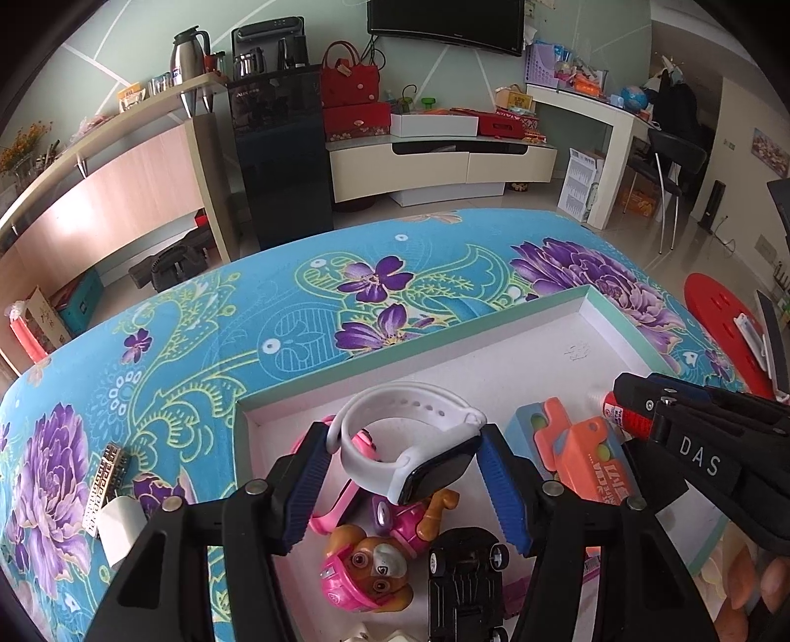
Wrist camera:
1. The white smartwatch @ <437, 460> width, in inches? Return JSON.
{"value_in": 2.1}
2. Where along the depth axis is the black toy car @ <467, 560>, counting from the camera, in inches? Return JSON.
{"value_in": 4.2}
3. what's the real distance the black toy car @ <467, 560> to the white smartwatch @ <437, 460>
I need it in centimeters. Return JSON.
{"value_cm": 5.8}
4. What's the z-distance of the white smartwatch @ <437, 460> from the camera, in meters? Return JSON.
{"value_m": 0.098}
